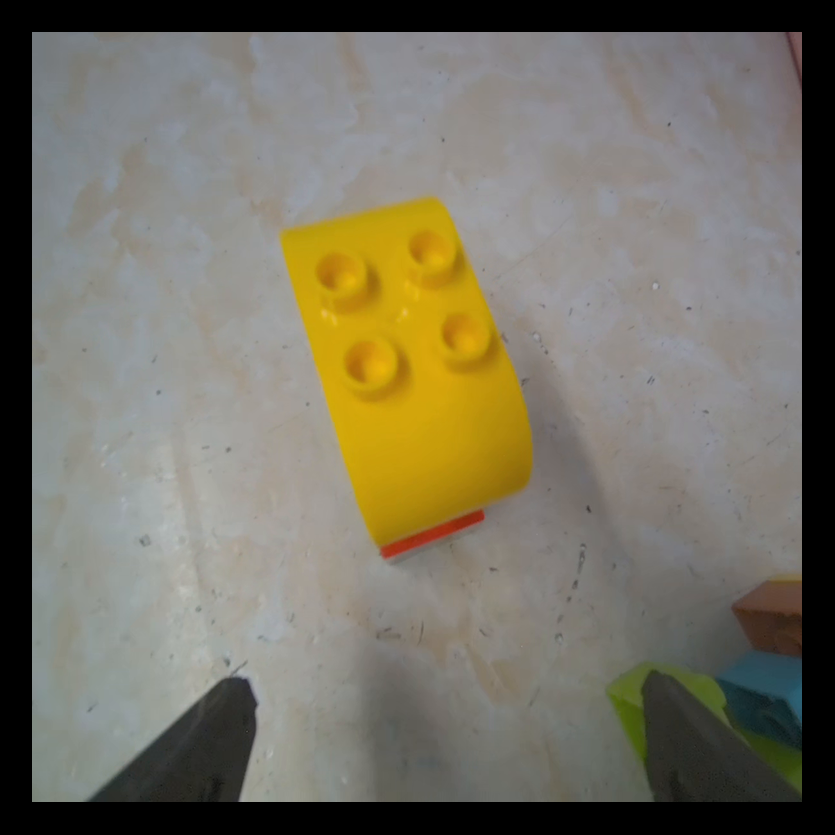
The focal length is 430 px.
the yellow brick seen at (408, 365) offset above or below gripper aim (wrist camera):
up: 6.6 centimetres
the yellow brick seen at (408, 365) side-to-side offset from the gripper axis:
left: 0.8 centimetres
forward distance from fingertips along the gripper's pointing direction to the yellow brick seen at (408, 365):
0.8 centimetres
